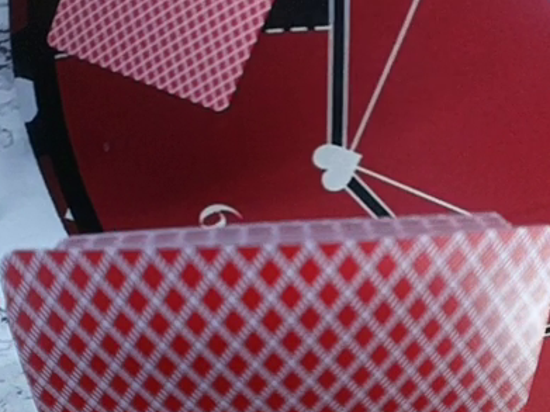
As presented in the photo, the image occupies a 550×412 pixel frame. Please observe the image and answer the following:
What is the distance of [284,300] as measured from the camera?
4.7 cm

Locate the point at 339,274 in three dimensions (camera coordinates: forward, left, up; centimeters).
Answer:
(4.7, -0.6, -0.7)

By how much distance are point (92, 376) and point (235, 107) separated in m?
0.111

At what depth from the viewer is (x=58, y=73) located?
13.8 cm

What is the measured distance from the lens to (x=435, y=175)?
0.161 meters

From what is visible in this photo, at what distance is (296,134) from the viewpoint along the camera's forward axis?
152 mm

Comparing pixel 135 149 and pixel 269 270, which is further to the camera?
pixel 135 149

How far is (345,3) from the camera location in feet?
0.455

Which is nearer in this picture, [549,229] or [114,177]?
[549,229]

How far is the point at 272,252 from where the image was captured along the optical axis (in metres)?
0.046

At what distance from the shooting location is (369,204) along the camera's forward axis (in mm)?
163

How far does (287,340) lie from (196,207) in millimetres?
113

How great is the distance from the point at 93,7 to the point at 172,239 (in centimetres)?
11.5

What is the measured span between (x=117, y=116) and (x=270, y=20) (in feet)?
0.188

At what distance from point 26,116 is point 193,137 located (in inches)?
2.29

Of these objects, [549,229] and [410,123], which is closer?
[549,229]

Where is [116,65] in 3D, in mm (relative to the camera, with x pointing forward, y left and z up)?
(139, 50, 44)

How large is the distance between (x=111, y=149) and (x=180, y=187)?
26mm

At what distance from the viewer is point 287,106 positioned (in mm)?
149

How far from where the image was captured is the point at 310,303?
48 millimetres

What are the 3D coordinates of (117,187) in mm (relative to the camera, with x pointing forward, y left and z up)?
(153, 53, 6)
